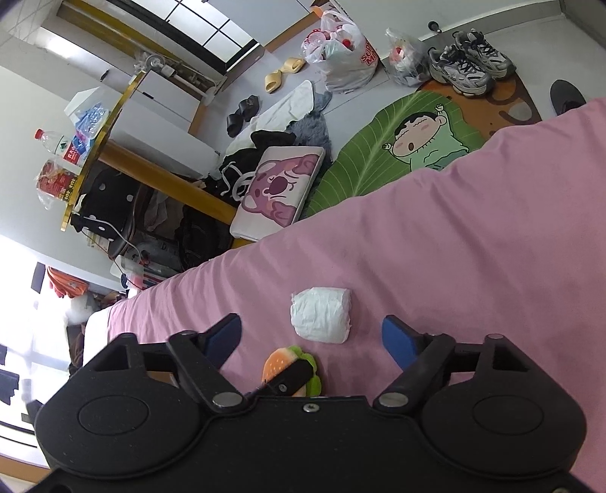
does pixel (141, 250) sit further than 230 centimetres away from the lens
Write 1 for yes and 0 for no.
0
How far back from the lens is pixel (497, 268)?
I'd estimate 14.2 centimetres.
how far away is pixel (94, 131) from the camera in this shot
It's roughly 44.3 centimetres from the lens.
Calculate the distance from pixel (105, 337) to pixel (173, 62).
Somewhere around 251.1 centimetres.
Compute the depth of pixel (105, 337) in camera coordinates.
65.0 centimetres or so.
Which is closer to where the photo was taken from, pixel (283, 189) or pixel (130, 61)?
Pixel (283, 189) is closer to the camera.
